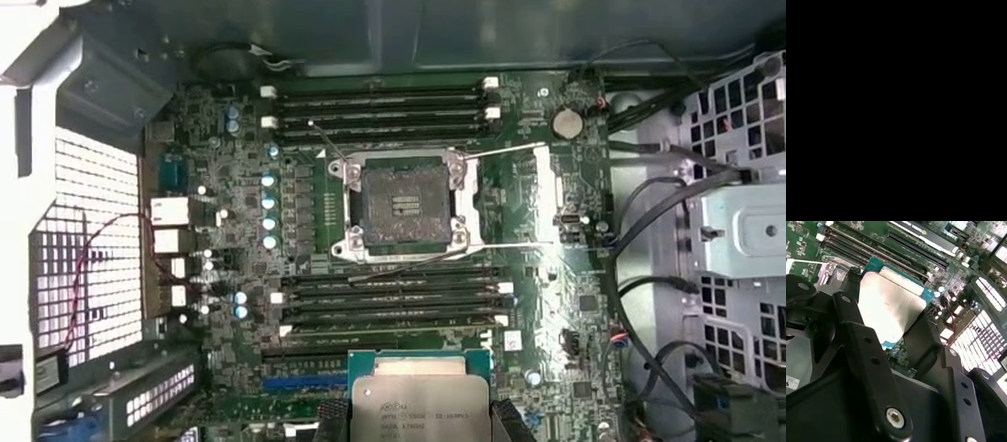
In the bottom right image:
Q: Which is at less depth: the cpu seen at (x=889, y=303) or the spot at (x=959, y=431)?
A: the spot at (x=959, y=431)
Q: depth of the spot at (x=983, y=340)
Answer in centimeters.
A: 29.5 centimeters
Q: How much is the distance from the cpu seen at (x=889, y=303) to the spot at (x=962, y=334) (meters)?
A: 0.219 meters
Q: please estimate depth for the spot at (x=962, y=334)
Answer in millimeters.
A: 340 millimeters
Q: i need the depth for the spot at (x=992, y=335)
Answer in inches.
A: 11.3 inches
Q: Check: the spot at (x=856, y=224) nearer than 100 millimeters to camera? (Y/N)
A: N
